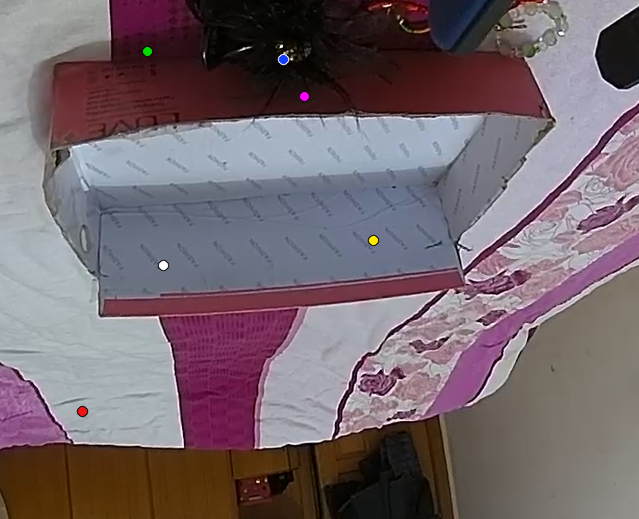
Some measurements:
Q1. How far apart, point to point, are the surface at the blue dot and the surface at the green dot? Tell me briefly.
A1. Best guess: 0.072 m.

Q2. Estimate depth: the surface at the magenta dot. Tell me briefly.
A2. Roughly 0.260 m.

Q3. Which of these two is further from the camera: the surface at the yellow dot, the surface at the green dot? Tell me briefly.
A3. The surface at the yellow dot.

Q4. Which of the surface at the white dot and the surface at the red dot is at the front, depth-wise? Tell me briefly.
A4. The surface at the white dot is nearer.

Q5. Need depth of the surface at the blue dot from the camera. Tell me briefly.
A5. I'd estimate 0.230 m.

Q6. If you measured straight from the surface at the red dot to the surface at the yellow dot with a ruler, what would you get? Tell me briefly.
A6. roughly 0.952 m

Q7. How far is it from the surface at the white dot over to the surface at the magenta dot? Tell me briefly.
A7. approx 0.179 m

